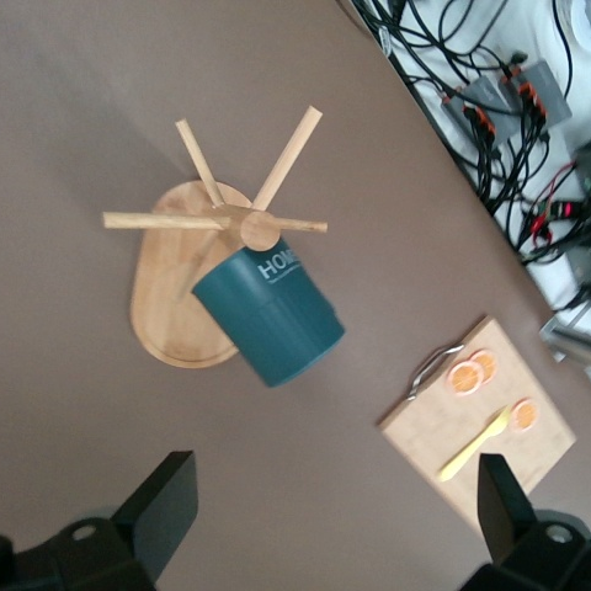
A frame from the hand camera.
Prompt: Align with the cup at (271, 320): left or right?
Response: Left.

Prompt: By how much should the gripper move forward to bring its tips level with the cup at (271, 320)? [metres]
Response: 0.179 metres.

Prompt: In the gripper frame, how far must I translate up or down so I'm aligned with the cup at (271, 320)? [metres]
Response: 0.033 metres up.

